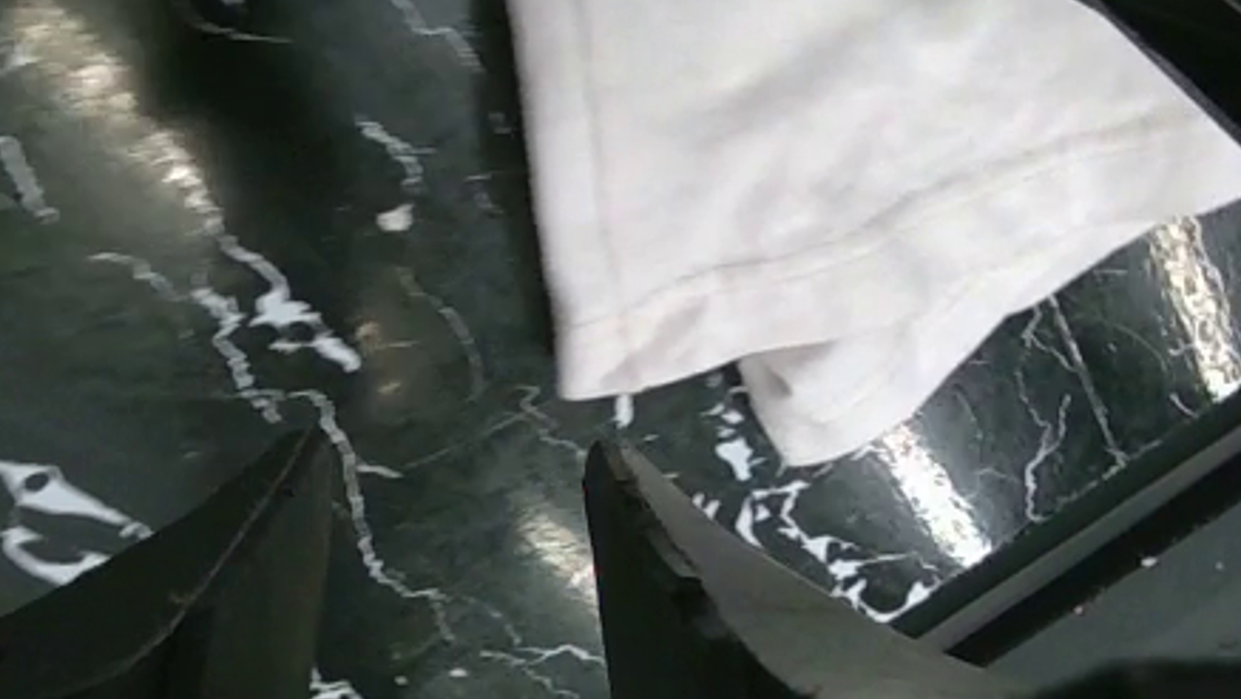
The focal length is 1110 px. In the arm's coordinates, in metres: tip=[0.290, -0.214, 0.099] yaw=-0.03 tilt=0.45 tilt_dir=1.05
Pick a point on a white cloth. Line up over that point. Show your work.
White cloth: at (830, 143)
Where the gripper would land: (365, 226)
Gap right in the image: about 0.089 m
Gap up in the image: about 0.020 m
Image right, in the arm's axes = (cos(yaw), sin(yaw)) = (cos(-0.03), sin(-0.03)) = (1.000, -0.030)
Image up, in the arm's axes = (-sin(yaw), cos(yaw)) = (0.030, 1.000)
Move = gap right * image right + gap up * image up = 0.089 * (1.000, -0.030) + 0.020 * (0.030, 1.000) = (0.090, 0.017) m
New position = tip + move = (0.290, -0.214) + (0.090, 0.017) = (0.380, -0.197) m
Length of the move = sqrt(0.090^2 + 0.017^2) = 0.092 m
Lined up to begin with (within 0.02 m)? 0.092 >= 0.02, so no
